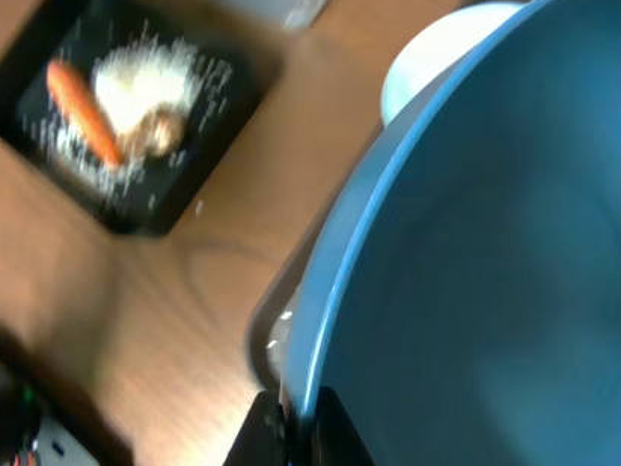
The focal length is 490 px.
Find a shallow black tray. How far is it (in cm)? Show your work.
Pixel: (88, 20)
Edges: (57, 182), (171, 23)
Size in the image = sqrt((171 - 57)^2 + (182 - 23)^2) = 196 px
True size ≈ 18.9 cm
Distance from the camera = focal length * true size / size in the image = 490 * 18.9 / 196 = 47.2 cm
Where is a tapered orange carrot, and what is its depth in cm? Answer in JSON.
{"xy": [68, 88], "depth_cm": 46.4}
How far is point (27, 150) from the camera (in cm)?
49.0
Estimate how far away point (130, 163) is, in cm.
45.0
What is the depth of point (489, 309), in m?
0.15
